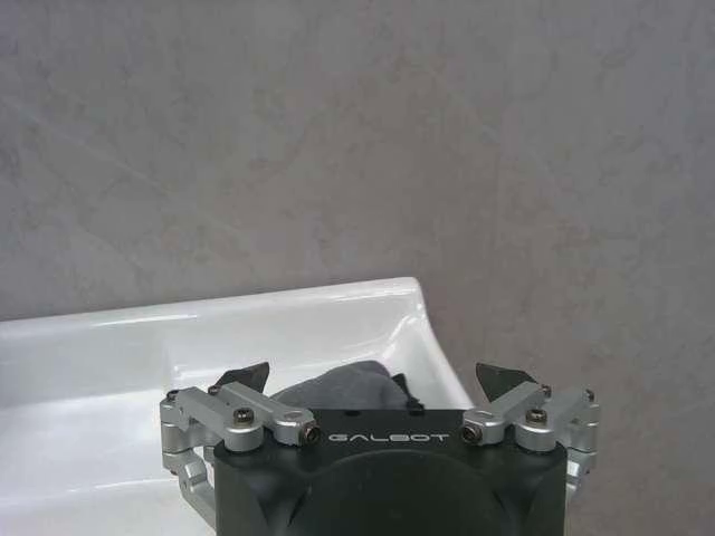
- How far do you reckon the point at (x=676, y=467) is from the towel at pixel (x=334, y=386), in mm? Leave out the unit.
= 582
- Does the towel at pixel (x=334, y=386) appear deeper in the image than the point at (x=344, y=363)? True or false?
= false
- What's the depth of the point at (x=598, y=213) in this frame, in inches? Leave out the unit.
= 16.3
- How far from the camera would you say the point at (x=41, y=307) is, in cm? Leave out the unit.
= 35.8
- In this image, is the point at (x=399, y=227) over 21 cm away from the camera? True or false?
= true
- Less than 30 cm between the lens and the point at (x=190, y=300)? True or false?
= false
